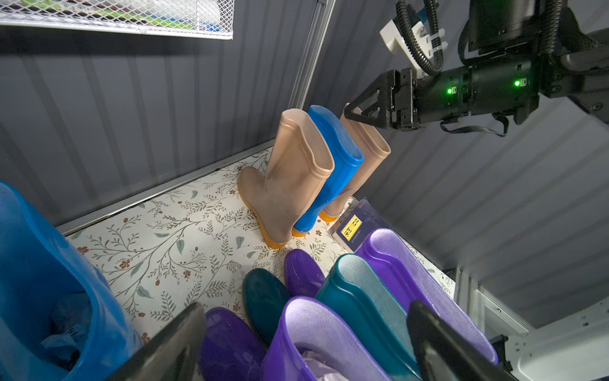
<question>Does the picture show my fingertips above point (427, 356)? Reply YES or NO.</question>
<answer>YES.</answer>
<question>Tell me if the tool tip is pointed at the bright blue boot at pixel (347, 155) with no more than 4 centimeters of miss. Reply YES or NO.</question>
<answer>NO</answer>
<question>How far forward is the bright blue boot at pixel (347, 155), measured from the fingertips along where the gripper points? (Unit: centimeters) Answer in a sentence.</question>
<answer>To be level with the bright blue boot at pixel (347, 155), the gripper must still advance 28.8 centimeters.</answer>
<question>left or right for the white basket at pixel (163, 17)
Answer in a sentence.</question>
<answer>With respect to the fingers, the white basket at pixel (163, 17) is located on the left.</answer>
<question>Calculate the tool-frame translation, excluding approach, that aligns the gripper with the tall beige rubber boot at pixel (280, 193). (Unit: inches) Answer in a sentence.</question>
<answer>To center the tall beige rubber boot at pixel (280, 193) on the tool axis, the gripper moves 1.9 inches left and 4.3 inches down.</answer>
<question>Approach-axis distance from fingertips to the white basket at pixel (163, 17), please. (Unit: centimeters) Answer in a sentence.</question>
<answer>The along-axis distance from the fingertips to the white basket at pixel (163, 17) works out to 25.2 centimeters.</answer>
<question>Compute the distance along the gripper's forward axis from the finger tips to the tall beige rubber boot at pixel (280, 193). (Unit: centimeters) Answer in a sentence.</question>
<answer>The forward offset of the tall beige rubber boot at pixel (280, 193) from the gripper's fingertips along the gripper's pointing direction is 31.2 centimeters.</answer>
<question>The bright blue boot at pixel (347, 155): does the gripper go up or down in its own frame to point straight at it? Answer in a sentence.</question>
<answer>To aim directly at the bright blue boot at pixel (347, 155), the end effector must shift, in its own frame, down.</answer>
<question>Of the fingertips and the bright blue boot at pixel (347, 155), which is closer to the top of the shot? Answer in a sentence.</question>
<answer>The bright blue boot at pixel (347, 155) is closer to the top edge than the fingertips.</answer>
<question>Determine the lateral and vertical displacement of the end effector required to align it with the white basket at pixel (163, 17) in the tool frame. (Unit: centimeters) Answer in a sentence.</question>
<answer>Aligning the claw with the white basket at pixel (163, 17) in the gripper's own frame takes 16.8 centimeters left and 14.5 centimeters up.</answer>
